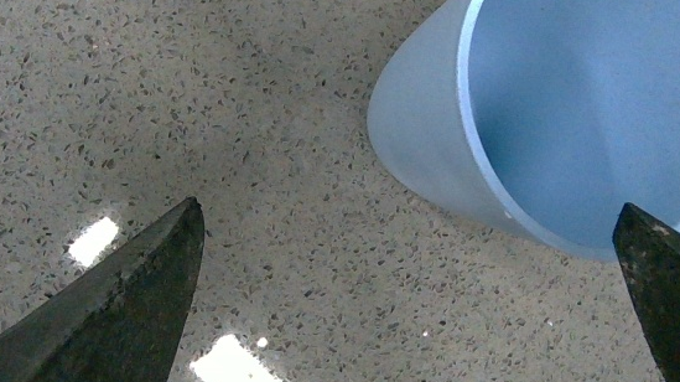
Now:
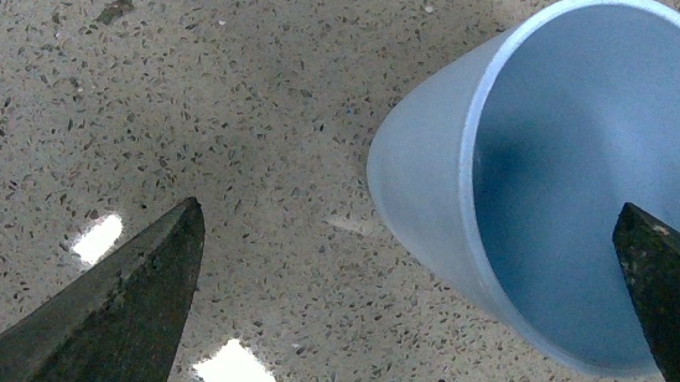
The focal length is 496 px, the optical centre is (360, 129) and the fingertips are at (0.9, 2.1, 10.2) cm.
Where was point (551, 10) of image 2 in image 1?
out of view
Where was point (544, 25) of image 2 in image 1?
out of view
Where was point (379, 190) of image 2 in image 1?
[382, 139]
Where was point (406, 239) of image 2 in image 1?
[412, 182]
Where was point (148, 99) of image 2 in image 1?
[158, 56]
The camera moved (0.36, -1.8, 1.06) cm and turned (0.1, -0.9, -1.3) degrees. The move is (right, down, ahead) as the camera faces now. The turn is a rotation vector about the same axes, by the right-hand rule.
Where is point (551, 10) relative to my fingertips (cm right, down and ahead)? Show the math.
In image 1: out of view, so can't triangulate
Estimated depth ≈ 9.7 cm
Right of the camera = (x - centre x) · depth / focal length = (551 - 360) · 9.7 / 496 = 3.7 cm
Down from the camera = (y - centre y) · depth / focal length = (10 - 129) · 9.7 / 496 = -2.3 cm
Offset = (right, down, depth) - fingertips = (3.7, -2.3, 9.7) - (0.9, 2.1, 10.2) = (2.8, -4.4, -0.5) cm
Is that point where the fingertips would close? no
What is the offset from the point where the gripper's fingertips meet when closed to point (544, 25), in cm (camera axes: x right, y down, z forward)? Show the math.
In image 1: out of view, so can't triangulate
Estimated depth ≈ 10.1 cm
Right of the camera = (x - centre x) · depth / focal length = (544 - 360) · 10.1 / 496 = 3.7 cm
Down from the camera = (y - centre y) · depth / focal length = (25 - 129) · 10.1 / 496 = -2.1 cm
Offset = (right, down, depth) - fingertips = (3.7, -2.1, 10.1) - (0.9, 2.1, 10.2) = (2.8, -4.2, -0.1) cm
Is that point where the fingertips would close? no
